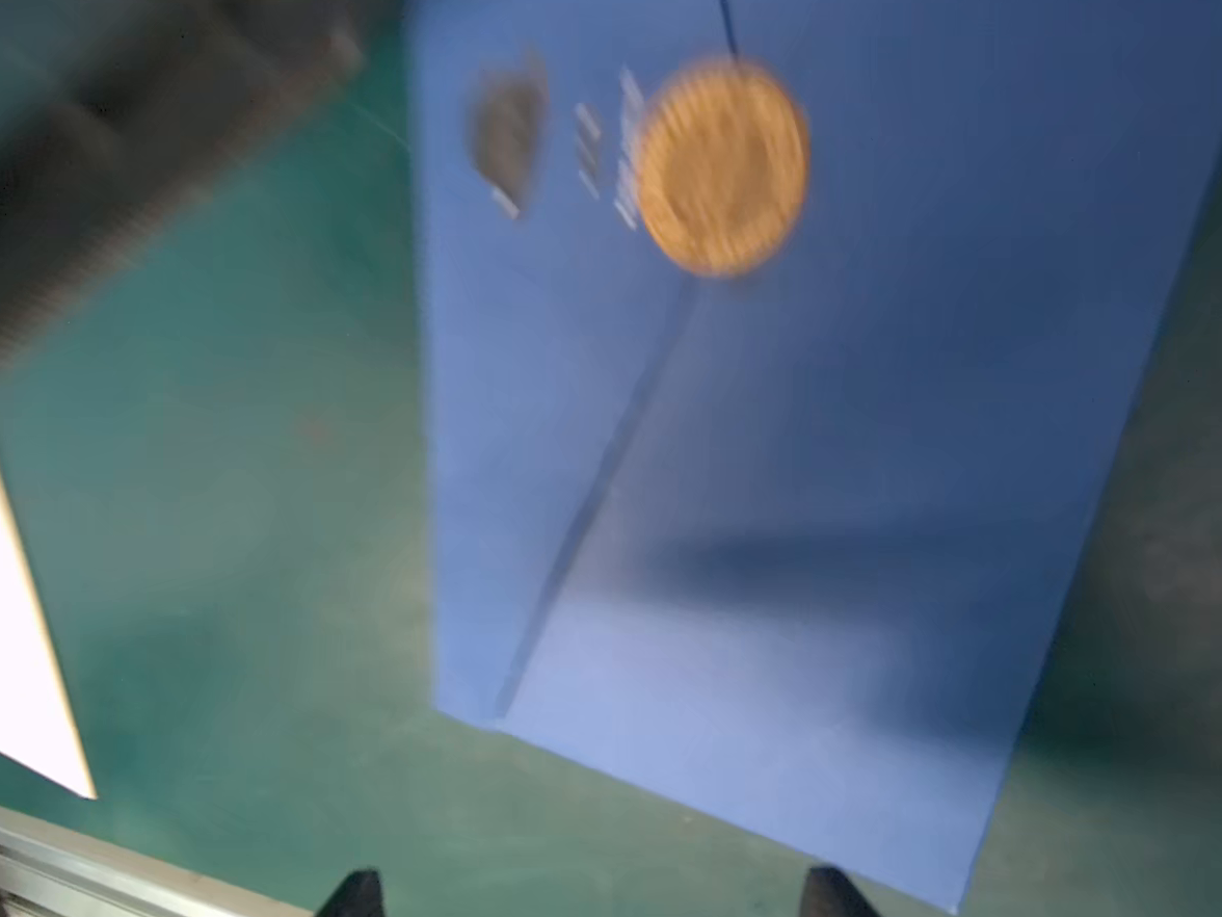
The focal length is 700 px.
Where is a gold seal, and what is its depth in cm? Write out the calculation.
Pixel: (720, 151)
Endpoints: (635, 167), (806, 167)
Size in the image = 806 − 635 = 171 px
Real size ≈ 2.6 cm
Distance = focal length × real size ÷ size in the image = 700 × 2.6 ÷ 171 = 10.6 cm
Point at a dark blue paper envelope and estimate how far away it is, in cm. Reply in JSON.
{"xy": [769, 640], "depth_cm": 12.5}
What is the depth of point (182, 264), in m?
0.158
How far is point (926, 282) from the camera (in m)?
0.097
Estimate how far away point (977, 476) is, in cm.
10.2
